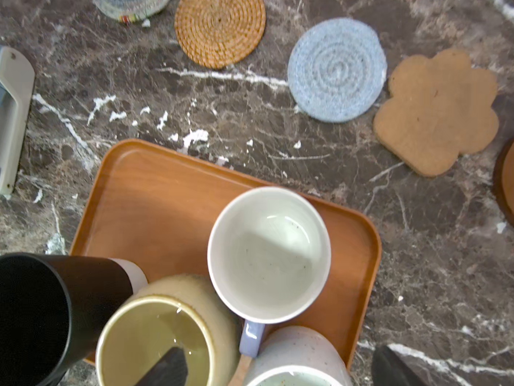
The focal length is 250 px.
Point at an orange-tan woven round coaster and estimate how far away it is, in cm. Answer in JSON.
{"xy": [219, 28], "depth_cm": 28.1}
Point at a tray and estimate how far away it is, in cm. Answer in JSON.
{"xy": [160, 194], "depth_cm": 27.1}
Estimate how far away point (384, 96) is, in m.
0.264
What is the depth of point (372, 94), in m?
0.258
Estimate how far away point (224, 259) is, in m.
0.188
